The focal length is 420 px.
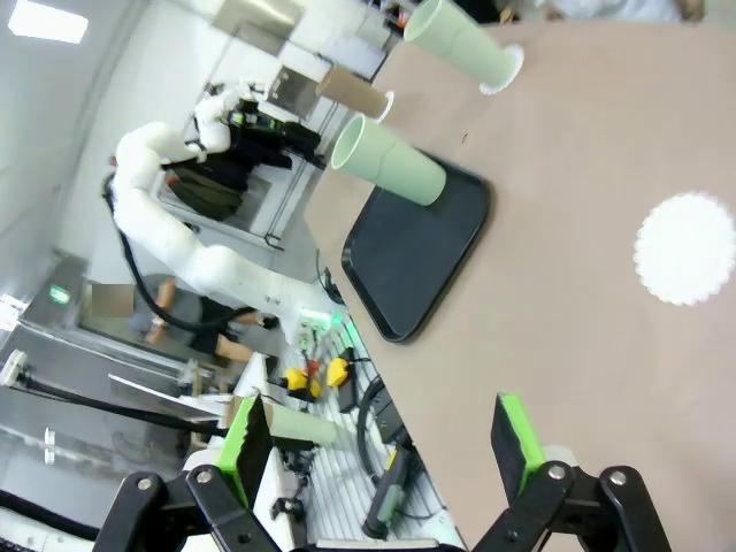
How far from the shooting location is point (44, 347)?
10.039ft

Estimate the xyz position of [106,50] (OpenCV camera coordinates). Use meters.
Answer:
(-2.352, -2.127, 2.745)

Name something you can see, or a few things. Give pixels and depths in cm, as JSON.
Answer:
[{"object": "bare coaster", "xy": [687, 246], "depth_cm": 27.5}]

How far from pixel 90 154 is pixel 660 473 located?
187.51 inches

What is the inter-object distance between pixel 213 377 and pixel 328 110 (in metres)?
2.880

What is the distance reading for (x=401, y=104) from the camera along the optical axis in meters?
0.856

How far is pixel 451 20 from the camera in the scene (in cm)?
47.5

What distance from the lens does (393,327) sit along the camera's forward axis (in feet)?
1.988

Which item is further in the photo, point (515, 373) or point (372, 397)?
point (372, 397)

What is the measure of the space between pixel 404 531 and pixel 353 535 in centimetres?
15.9

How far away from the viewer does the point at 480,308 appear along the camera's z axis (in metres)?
0.471

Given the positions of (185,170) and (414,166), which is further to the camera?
(185,170)

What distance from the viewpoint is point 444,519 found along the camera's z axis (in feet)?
1.871

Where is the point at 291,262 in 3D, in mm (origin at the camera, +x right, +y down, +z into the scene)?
(-757, -246, 3972)

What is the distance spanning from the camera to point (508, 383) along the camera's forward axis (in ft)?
1.311

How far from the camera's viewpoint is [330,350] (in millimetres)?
1078

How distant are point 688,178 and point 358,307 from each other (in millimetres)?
546

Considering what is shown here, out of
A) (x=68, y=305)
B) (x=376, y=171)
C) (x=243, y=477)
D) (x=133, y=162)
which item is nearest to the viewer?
(x=243, y=477)
